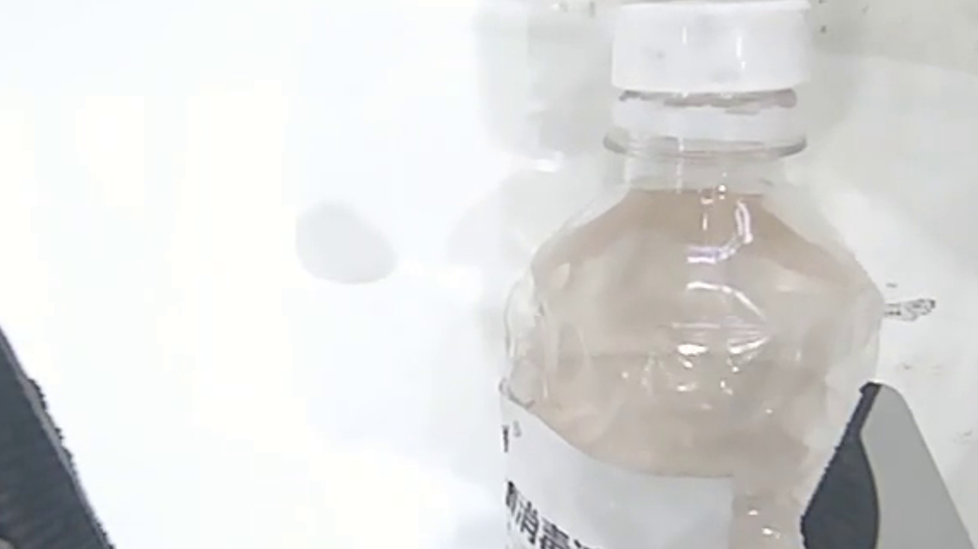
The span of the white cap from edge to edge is 1.3cm.
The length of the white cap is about 2.8cm.
